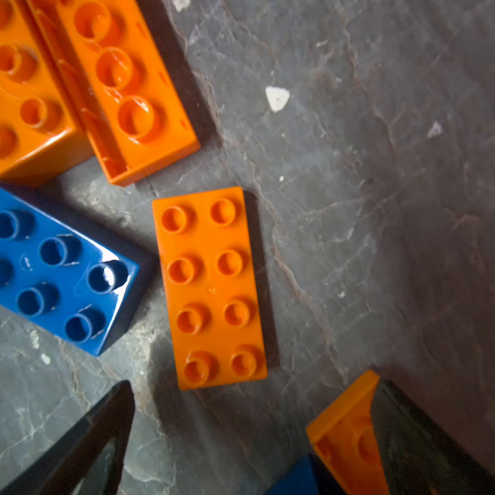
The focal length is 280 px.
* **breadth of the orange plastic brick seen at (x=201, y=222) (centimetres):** 3.1
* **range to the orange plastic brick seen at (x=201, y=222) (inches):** 3.8
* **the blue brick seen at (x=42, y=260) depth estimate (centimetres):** 8.3
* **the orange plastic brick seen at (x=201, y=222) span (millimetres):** 62
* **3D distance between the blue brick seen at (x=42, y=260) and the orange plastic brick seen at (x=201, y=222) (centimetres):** 4.8
